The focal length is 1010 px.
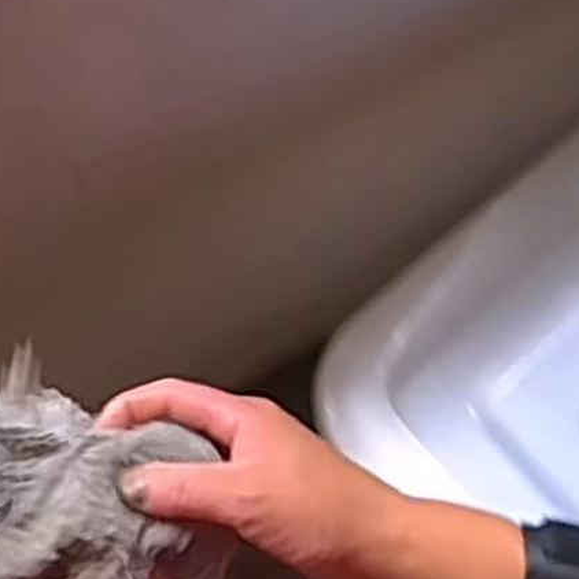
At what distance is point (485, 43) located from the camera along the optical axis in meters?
0.851

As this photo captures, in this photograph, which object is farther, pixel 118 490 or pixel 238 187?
pixel 238 187

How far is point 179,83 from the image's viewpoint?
0.890m

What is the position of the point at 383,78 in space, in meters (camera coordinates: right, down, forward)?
(0.083, -0.185, 0.888)

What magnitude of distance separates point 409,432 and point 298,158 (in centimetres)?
30.5

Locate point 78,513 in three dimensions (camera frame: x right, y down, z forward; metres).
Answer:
(-0.082, 0.086, 0.397)

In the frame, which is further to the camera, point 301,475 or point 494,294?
point 494,294

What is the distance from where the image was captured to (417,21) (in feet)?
2.814

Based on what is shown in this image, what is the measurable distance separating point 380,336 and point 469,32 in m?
0.281

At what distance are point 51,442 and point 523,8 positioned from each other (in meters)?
0.574

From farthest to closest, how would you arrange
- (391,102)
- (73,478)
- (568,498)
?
1. (391,102)
2. (568,498)
3. (73,478)

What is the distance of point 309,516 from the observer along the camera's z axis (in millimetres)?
406

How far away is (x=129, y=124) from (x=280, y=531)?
55.8 cm

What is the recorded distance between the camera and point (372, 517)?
1.355 feet

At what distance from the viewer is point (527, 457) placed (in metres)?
0.729

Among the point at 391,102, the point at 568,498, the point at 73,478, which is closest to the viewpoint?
the point at 73,478

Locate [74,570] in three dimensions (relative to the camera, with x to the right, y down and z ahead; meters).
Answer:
(-0.083, 0.108, 0.399)

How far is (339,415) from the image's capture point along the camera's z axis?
724 mm

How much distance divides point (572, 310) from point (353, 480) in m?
0.387

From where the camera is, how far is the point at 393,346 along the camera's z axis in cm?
75.0

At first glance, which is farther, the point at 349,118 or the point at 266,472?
the point at 349,118

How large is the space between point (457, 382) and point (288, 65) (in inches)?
12.70

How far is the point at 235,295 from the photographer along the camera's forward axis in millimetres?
963
